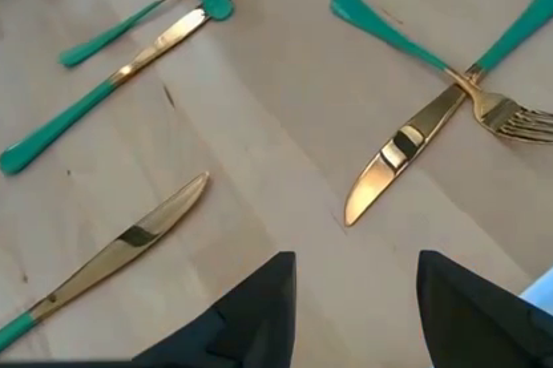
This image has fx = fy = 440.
Operator: How far must the arm move sideways so the gripper is aligned with the knife at pixel (150,229)?
Robot: 0.117 metres to the left
Operator: How far must the arm move sideways so the gripper is aligned with the green handle at pixel (13,158)?
Robot: 0.235 metres to the left
Operator: How far in the gripper's pointing direction does the knife at pixel (150,229) lie beyond the fingertips?
Robot: roughly 0.148 metres
Operator: Looking down the gripper's axis, how far ahead of the tips is the green handle at pixel (13,158)?
Robot: roughly 0.207 metres
